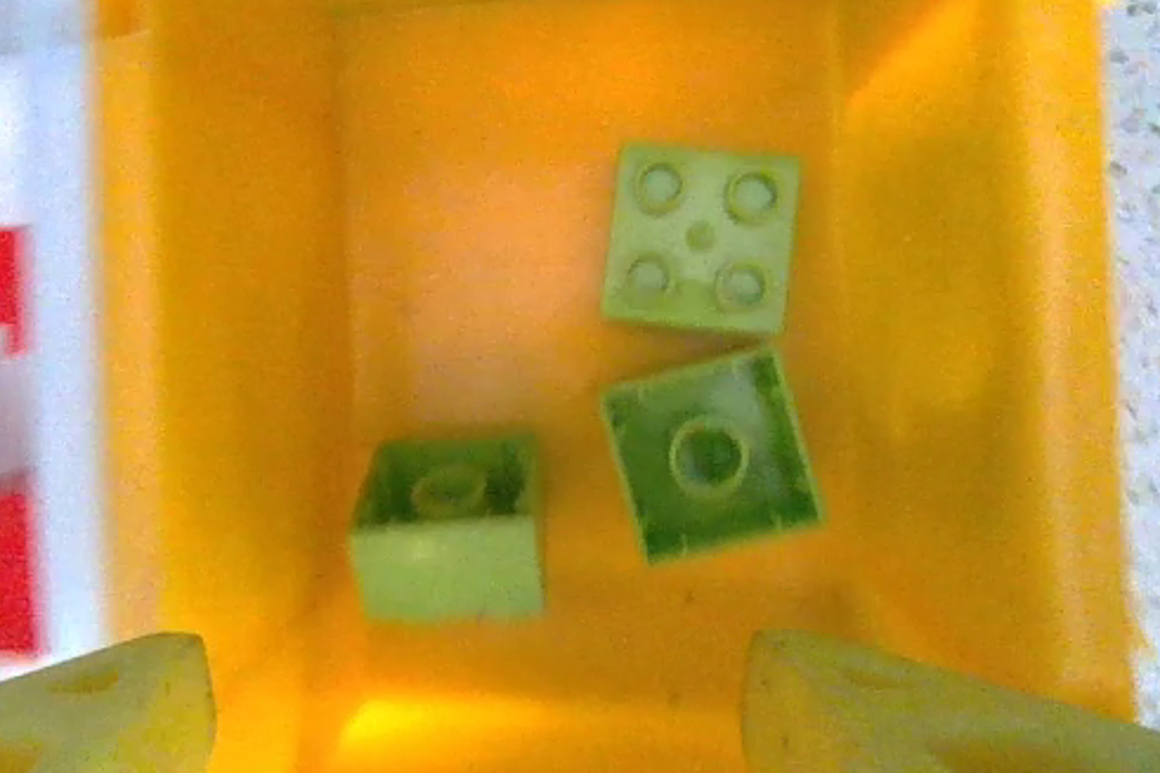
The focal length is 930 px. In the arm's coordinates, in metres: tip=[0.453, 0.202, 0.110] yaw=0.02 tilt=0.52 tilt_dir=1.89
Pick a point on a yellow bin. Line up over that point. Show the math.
Yellow bin: pixel (220, 112)
Where the gripper would land: (540, 550)
Offset right in the image ≈ -0.045 m
Offset up in the image ≈ 0.071 m
Image right, in the arm's axes = (cos(yaw), sin(yaw)) = (cos(0.02), sin(0.02)) = (1.000, 0.020)
Image up, in the arm's axes = (-sin(yaw), cos(yaw)) = (-0.020, 1.000)
Move = offset right × image right + offset up × image up = -0.045 × (1.000, 0.020) + 0.071 × (-0.020, 1.000) = (-0.046, 0.070) m
Goal = tip + move = (0.453, 0.202) + (-0.046, 0.070) = (0.407, 0.272) m
Distance to move = √((-0.046)² + 0.070²) = 0.084 m
Lined up before moving (within 0.02 m)? 0.084 ≥ 0.02, so no
